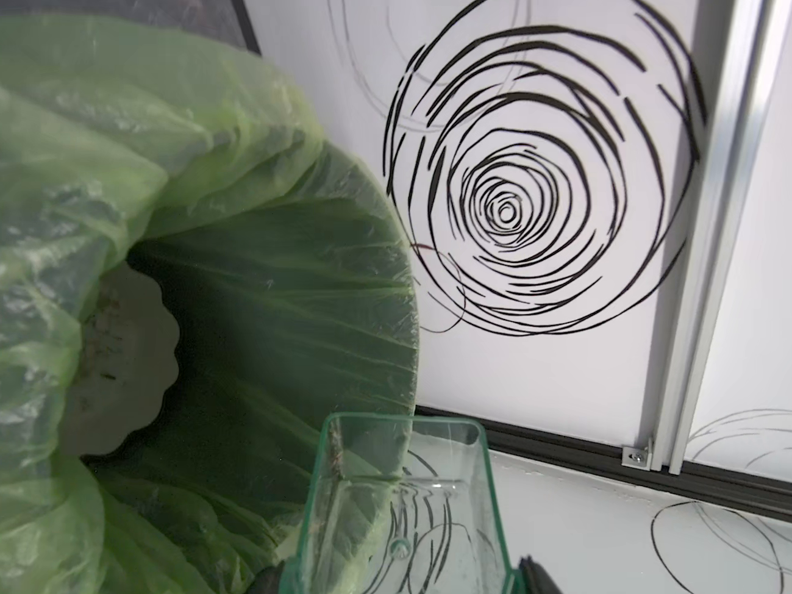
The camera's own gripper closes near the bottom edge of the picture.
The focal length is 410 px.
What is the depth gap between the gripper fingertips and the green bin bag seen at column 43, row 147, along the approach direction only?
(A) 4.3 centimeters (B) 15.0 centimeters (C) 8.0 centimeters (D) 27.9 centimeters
A
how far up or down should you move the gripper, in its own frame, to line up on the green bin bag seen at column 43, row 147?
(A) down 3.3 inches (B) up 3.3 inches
B
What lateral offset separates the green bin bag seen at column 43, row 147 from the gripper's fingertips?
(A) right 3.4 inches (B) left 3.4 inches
B
